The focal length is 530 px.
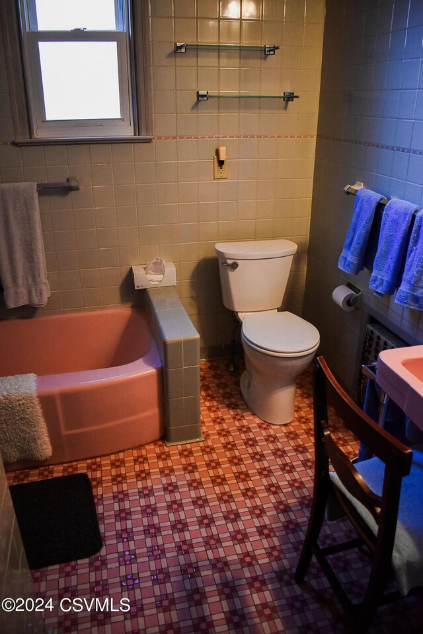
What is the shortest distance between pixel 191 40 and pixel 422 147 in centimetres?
131

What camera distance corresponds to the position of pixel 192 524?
211cm

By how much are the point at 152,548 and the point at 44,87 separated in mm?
2205

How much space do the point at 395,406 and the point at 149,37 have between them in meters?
2.08

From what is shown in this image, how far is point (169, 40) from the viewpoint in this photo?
2.64 meters

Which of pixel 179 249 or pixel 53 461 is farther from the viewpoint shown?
pixel 179 249

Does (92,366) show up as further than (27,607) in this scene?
Yes

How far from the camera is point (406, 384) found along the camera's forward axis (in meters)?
1.56

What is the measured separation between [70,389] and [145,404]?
14.3 inches

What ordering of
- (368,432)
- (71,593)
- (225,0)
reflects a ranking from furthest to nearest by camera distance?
(225,0) > (71,593) > (368,432)

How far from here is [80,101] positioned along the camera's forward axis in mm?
2719

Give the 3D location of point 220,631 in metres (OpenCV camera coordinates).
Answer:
(0.03, 1.01, 1.70)

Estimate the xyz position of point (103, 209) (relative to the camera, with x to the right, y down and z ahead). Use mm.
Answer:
(-584, -584, 2855)

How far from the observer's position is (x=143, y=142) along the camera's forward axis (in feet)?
9.14

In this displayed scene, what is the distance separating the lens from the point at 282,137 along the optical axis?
296 centimetres

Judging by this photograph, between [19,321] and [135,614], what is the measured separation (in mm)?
1707

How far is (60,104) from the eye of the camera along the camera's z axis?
8.82ft

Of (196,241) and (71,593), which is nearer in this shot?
(71,593)

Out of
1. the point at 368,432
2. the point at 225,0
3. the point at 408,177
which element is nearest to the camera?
the point at 368,432

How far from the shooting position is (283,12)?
8.93 feet

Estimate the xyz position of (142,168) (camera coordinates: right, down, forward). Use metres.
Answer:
(-0.37, -0.80, 2.83)

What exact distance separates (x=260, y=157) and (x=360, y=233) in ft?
2.93

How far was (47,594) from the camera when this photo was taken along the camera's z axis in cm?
182
